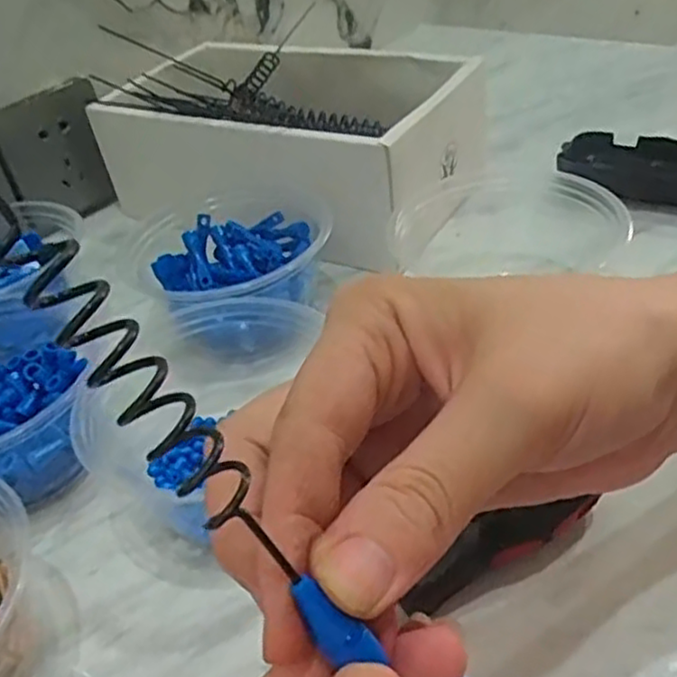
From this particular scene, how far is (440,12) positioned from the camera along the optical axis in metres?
0.84

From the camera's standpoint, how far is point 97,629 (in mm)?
281

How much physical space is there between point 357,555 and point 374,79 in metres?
0.43

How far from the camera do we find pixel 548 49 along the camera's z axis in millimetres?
673

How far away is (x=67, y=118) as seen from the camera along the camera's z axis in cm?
51.4

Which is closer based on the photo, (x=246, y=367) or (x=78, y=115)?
(x=246, y=367)

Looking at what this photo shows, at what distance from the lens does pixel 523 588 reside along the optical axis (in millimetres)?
271

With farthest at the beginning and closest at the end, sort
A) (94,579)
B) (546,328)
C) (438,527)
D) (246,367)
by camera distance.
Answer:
1. (246,367)
2. (94,579)
3. (546,328)
4. (438,527)

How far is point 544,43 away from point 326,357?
2.041 ft

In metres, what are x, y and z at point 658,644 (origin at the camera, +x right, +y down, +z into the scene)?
(0.111, 0.106, 0.247)

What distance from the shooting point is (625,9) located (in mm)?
1097

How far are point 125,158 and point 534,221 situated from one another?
0.935 feet

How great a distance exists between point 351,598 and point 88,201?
0.49 metres

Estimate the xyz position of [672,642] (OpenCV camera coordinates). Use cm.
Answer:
(11.5, 10.5, 24.7)

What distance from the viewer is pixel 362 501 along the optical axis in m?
0.15

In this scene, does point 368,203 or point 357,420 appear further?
point 368,203

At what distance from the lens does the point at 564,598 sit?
0.879ft

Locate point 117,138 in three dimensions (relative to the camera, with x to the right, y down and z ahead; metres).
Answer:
(-0.153, -0.138, 0.493)

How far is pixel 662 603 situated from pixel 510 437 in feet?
0.51

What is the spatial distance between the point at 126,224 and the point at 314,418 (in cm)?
41.6

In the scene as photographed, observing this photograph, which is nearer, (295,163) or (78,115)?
(295,163)

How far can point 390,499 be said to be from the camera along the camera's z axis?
145mm

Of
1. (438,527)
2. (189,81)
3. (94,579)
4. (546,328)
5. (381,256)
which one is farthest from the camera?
(189,81)
